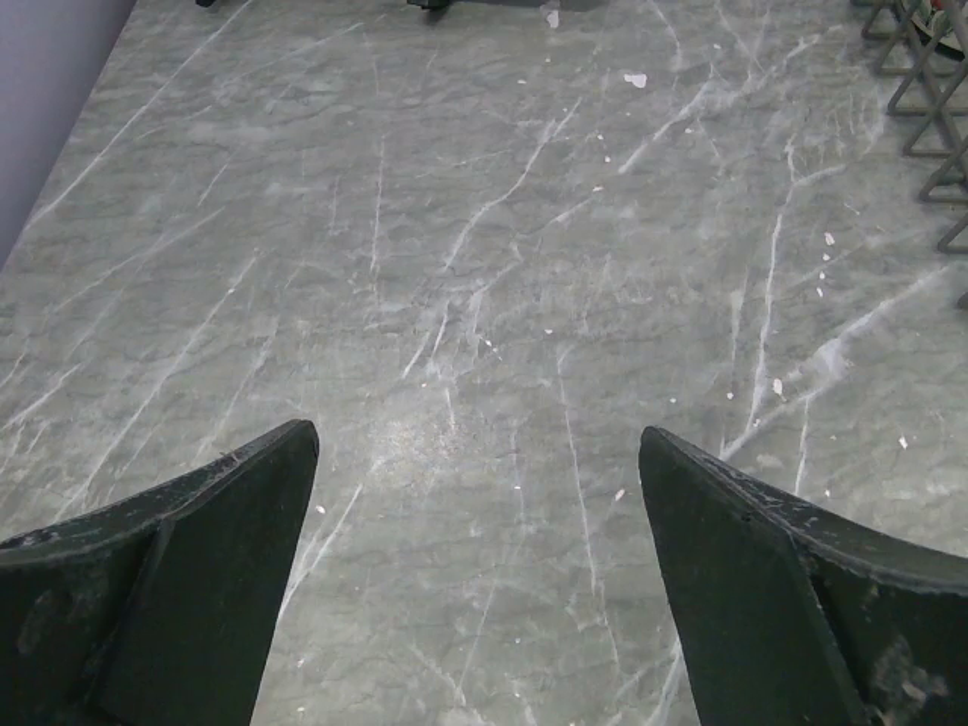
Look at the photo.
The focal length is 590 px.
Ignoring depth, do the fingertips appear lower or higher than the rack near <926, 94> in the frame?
Lower
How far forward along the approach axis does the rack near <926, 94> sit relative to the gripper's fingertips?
About 9 in
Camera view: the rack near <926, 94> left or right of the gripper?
Right
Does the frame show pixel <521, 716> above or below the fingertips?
Below
